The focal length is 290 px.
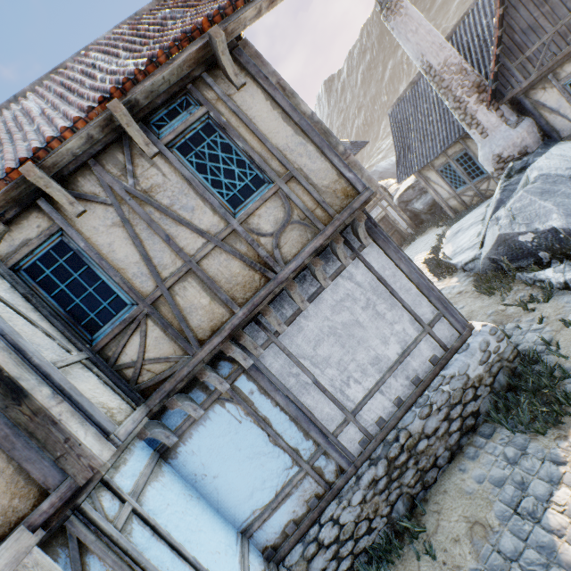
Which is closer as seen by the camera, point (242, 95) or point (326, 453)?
point (242, 95)

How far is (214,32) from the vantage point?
11.9 ft

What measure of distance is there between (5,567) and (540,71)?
42.5 ft

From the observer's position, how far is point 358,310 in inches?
187

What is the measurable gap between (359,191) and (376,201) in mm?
13378

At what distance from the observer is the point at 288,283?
13.6 feet

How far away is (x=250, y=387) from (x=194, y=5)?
250 inches

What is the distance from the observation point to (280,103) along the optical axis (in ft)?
13.6

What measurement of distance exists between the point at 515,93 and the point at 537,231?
511cm

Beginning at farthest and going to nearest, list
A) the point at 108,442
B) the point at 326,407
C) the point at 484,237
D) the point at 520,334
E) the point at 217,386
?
the point at 484,237 → the point at 520,334 → the point at 326,407 → the point at 217,386 → the point at 108,442

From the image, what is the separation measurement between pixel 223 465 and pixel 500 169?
452 inches

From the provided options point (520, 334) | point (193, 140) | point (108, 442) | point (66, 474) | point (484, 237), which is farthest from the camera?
point (484, 237)

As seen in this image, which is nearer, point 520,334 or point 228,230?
point 228,230

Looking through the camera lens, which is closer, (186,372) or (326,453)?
(186,372)

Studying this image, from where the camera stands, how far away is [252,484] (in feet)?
14.1

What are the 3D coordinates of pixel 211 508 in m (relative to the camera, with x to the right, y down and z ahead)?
(-1.08, 3.24, 4.13)

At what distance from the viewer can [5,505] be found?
2.33m

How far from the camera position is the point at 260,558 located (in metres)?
4.17

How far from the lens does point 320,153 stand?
4223mm

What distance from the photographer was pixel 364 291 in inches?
189

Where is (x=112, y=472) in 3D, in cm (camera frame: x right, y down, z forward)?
(-196, 213, 325)

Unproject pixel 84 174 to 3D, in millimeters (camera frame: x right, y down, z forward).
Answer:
(-2603, -1437, 3693)

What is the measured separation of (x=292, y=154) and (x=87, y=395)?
390 centimetres
